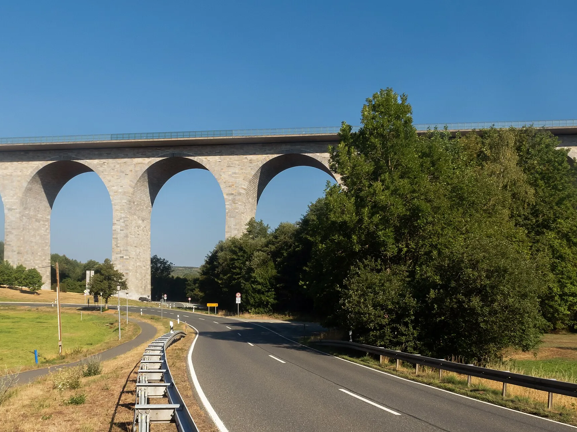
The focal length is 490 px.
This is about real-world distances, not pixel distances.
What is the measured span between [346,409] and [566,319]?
86.7ft

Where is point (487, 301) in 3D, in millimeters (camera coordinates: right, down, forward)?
(6757, 2911, 16548)

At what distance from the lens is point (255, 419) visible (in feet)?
25.9

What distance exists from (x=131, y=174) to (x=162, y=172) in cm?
437

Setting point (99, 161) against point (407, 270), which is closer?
point (407, 270)

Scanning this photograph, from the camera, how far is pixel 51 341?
1411 inches

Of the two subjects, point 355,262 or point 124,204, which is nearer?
point 355,262

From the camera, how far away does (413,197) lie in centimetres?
2179

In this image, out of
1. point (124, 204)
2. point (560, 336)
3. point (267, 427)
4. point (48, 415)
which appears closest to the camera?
point (267, 427)

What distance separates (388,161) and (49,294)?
199ft

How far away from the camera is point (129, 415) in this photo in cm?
866

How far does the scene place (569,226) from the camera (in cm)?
3077

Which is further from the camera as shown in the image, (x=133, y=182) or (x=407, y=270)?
(x=133, y=182)

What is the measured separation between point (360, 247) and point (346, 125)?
6947mm

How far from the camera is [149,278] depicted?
66.0m

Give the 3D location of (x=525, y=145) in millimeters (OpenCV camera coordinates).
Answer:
(17410, -5171, 35875)

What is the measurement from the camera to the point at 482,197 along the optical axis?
24.2 metres

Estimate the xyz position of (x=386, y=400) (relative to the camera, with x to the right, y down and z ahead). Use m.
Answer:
(1.91, 3.58, 9.49)

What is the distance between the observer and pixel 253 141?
188ft

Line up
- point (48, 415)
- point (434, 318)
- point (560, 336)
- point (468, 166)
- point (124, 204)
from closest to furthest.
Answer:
1. point (48, 415)
2. point (434, 318)
3. point (468, 166)
4. point (560, 336)
5. point (124, 204)

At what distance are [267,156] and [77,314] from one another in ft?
89.6

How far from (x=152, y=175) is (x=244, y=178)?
42.2ft

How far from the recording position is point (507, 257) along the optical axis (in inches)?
677
